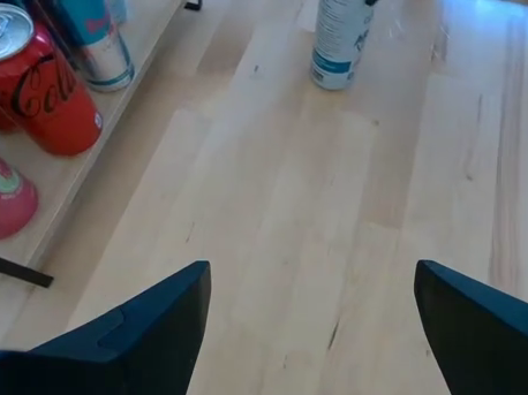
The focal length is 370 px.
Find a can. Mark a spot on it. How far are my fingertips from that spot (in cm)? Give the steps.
Where the fingertips would meet: at (308, 276), depth ≈ 11.0 cm
Can: at (340, 46), depth ≈ 39.8 cm
Ahead = object depth - fingertip depth = 39.8 - 11.0 = 28.8 cm
Right of the fingertips ≈ 6.1 cm
Down from the fingertips ≈ -19.5 cm
Distance = √(ahead² + right² + down²) = √(28.8² + 6.1² + (-19.5)²) = 35.3 cm
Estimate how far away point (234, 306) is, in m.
0.36
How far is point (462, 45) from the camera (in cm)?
49.5
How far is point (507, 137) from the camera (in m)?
0.44
